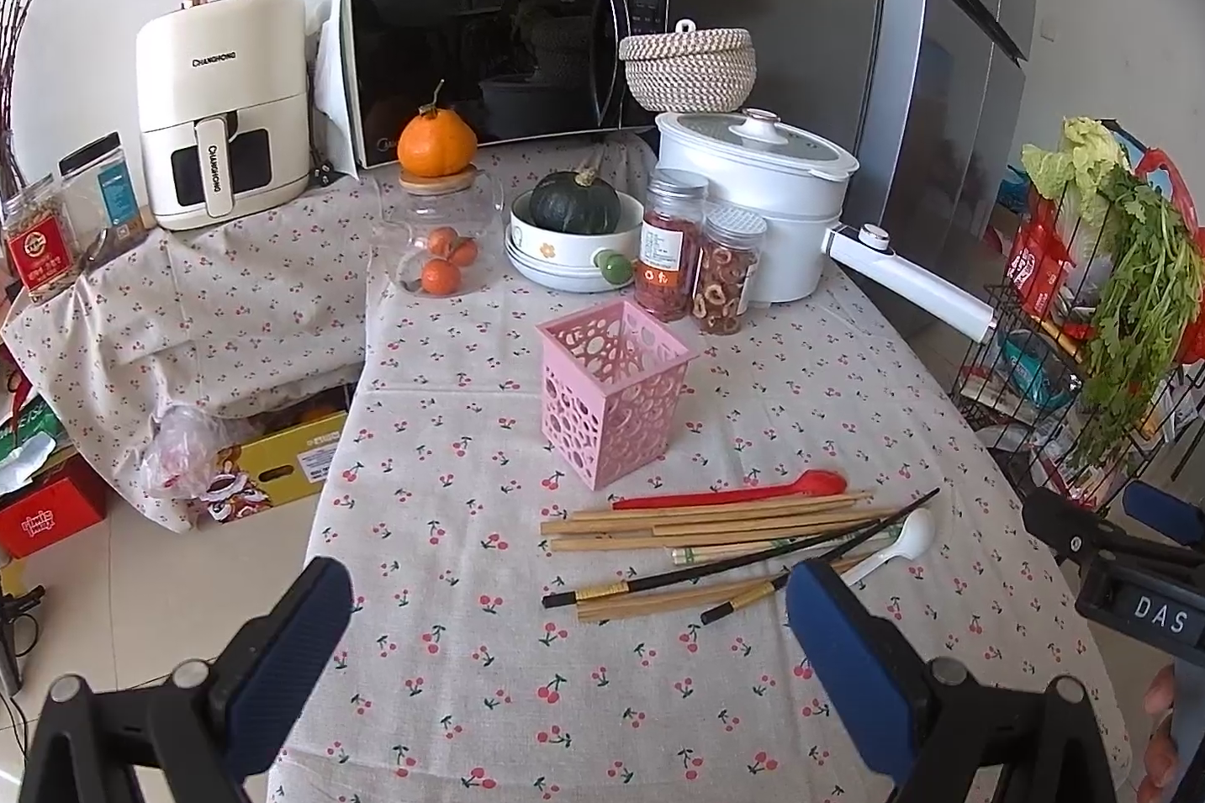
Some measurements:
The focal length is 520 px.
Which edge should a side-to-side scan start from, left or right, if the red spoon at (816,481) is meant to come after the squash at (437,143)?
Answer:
Left.
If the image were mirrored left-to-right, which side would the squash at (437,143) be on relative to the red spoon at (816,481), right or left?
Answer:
Right.
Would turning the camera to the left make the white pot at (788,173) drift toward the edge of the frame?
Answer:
Yes.
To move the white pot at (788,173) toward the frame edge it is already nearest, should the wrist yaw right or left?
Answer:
Left.
